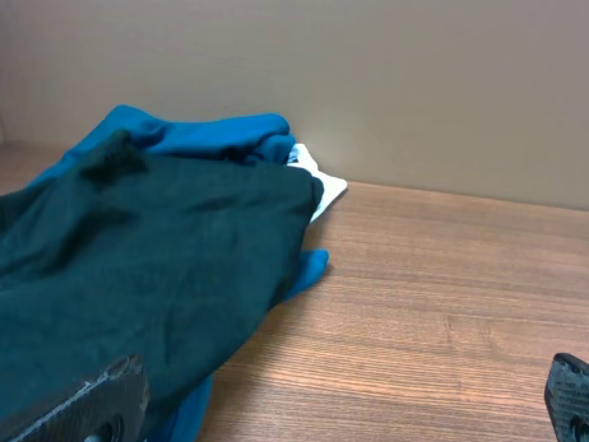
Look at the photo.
How far forward until the jaws are level with the fabric at pixel <124, 260>, in m? Round it. -> 0.20
what sideways move puts the gripper in line with the fabric at pixel <124, 260>, in m? Round it. Positive means right. -> -0.17
